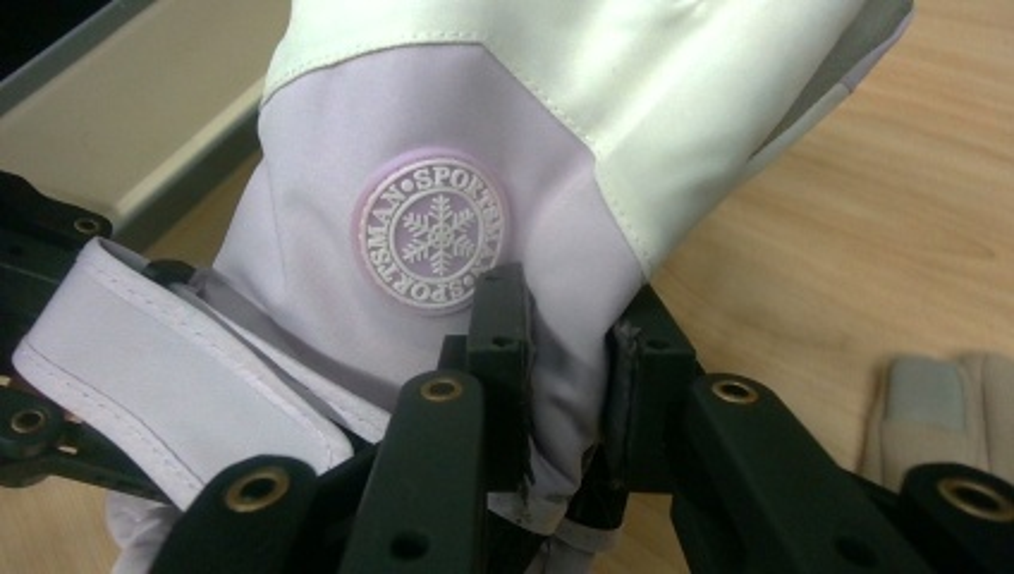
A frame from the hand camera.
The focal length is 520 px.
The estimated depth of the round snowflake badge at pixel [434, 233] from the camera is 91mm.
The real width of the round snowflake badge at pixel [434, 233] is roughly 24mm.
